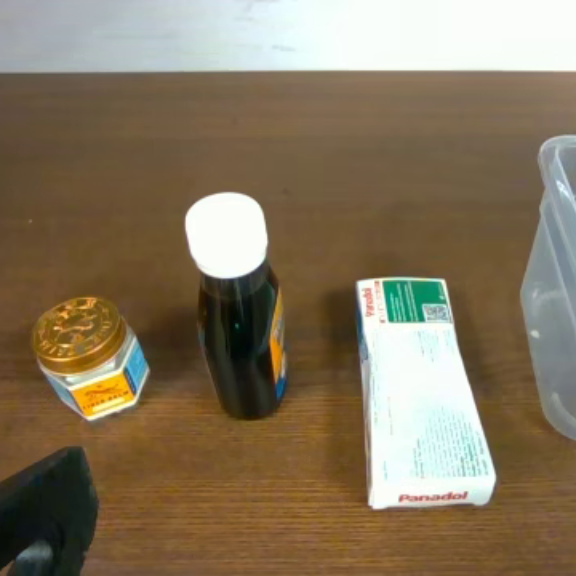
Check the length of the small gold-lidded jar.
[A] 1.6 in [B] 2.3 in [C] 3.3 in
B
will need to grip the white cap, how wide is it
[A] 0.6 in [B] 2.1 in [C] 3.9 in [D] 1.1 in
D
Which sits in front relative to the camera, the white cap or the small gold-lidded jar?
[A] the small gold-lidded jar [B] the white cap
B
